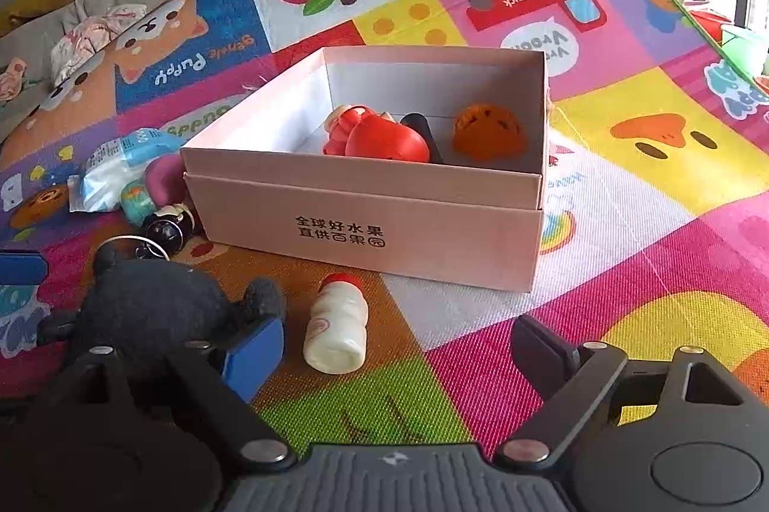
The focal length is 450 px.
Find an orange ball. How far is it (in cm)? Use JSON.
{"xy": [488, 130], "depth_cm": 32.1}
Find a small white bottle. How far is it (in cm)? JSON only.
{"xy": [337, 326], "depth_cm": 18.2}
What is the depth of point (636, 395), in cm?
7.9
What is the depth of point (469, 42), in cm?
44.8
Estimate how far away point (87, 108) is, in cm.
43.0
